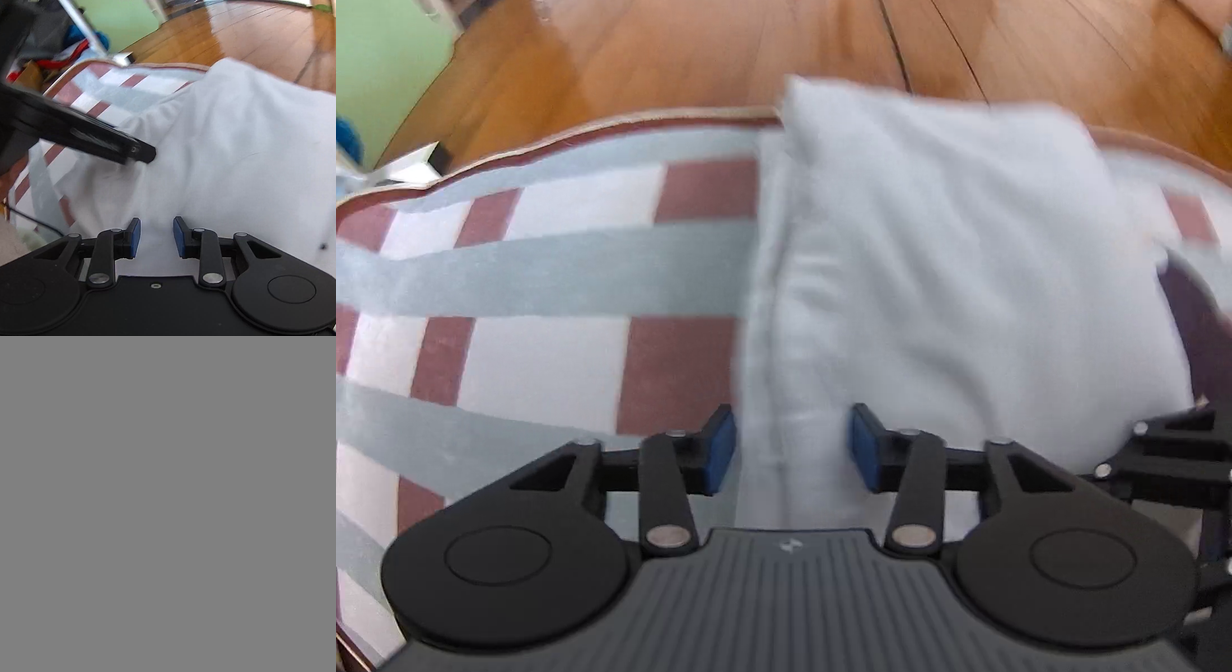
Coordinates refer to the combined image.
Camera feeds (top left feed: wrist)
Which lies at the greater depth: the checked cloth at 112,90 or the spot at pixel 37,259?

The checked cloth at 112,90.

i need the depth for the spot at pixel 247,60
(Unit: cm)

Approx. 36.6 centimetres.

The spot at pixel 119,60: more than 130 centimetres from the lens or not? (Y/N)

N.

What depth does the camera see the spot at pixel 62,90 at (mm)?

Approx. 537 millimetres.

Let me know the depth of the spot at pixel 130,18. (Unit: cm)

Approx. 70.8 centimetres.

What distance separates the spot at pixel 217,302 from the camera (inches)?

Approx. 1.8 inches.

